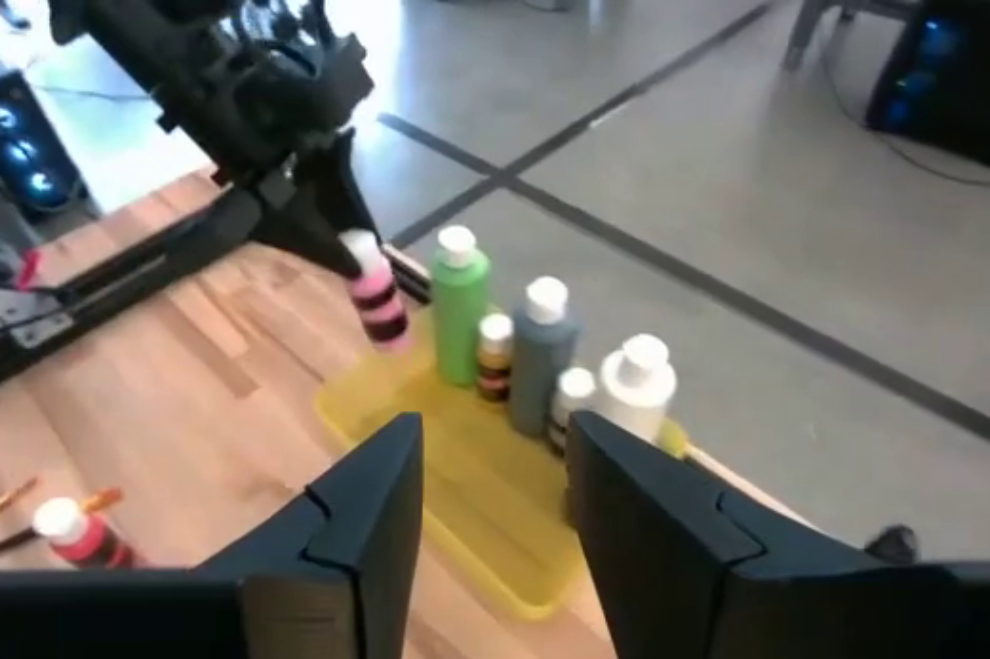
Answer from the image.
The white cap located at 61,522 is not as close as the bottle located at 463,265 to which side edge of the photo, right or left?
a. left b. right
b. right
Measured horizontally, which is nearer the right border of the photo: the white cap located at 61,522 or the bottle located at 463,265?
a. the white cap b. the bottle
b. the bottle
